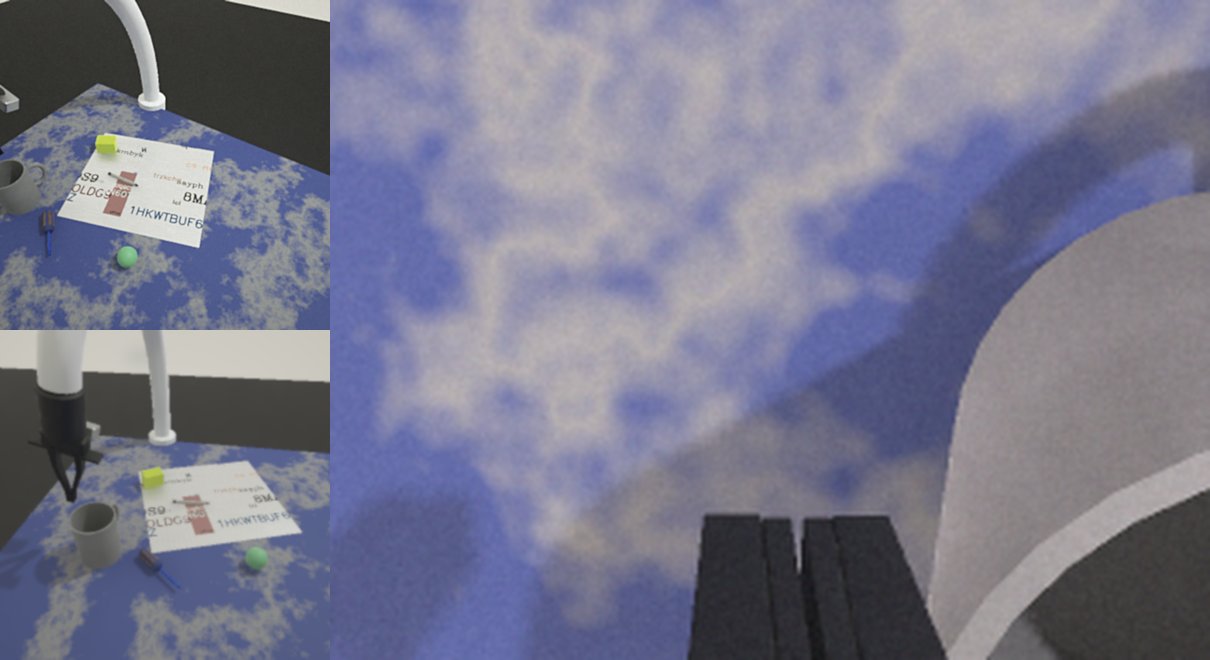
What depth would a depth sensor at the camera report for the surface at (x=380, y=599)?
Estimated at 253 mm.
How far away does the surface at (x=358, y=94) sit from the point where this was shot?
Roughly 228 mm.
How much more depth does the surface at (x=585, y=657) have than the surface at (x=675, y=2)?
About 33 mm.
